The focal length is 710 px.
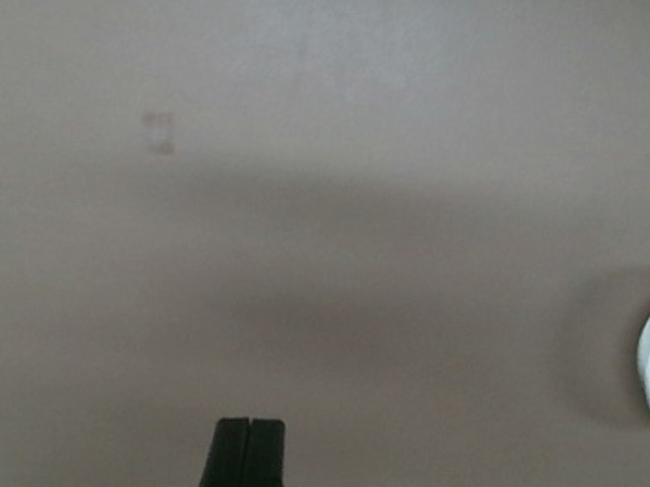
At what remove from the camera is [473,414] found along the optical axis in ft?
1.711

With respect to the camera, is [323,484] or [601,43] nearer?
[601,43]

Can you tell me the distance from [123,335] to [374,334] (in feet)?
0.597

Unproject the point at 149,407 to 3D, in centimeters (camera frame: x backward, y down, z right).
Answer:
(-52.8, 12.0, -13.0)

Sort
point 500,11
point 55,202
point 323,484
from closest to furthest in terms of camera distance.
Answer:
point 500,11 → point 55,202 → point 323,484

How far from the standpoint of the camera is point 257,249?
50.3 cm

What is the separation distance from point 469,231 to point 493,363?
3.79 inches

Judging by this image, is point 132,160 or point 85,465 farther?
point 85,465

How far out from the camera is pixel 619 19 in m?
0.466

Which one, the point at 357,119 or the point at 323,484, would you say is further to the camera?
the point at 323,484

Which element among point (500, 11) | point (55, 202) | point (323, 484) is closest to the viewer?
point (500, 11)

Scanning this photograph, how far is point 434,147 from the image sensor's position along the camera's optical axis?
19.13 inches

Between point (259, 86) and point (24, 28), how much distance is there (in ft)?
0.560

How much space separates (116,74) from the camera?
482 mm

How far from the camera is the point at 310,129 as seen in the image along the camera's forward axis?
48.6 centimetres

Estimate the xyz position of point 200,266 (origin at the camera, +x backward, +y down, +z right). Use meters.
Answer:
(-0.506, 0.016, -0.089)

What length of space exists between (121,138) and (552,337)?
0.333 m

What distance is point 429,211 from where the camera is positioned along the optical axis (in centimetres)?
49.5

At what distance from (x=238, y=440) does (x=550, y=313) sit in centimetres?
39.6

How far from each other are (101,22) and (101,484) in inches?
13.42

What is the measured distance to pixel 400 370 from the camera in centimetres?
51.7

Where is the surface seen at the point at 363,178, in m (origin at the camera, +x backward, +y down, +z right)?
(-0.492, -0.045, 0.026)

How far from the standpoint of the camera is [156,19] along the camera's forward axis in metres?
0.474
